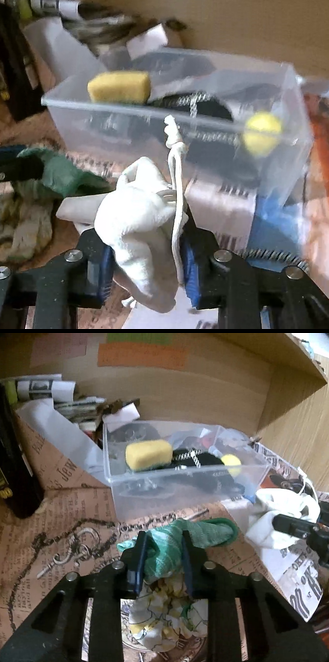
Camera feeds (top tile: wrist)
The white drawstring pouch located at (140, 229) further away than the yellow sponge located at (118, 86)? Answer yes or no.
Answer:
no
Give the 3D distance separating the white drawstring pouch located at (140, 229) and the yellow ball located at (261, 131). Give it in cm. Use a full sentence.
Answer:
In the real scene, the white drawstring pouch located at (140, 229) and the yellow ball located at (261, 131) are separated by 11.9 centimetres, point to point.
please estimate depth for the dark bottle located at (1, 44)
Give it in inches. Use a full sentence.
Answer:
The camera sees the dark bottle located at (1, 44) at a depth of 10.6 inches.
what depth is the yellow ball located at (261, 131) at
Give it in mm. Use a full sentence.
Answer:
Relative to the camera, the yellow ball located at (261, 131) sits at a depth of 160 millimetres.
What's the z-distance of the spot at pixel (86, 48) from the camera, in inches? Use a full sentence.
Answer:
In camera coordinates, the spot at pixel (86, 48) has a depth of 12.9 inches.
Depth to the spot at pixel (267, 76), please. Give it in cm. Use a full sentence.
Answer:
The camera is separated from the spot at pixel (267, 76) by 27.4 centimetres.
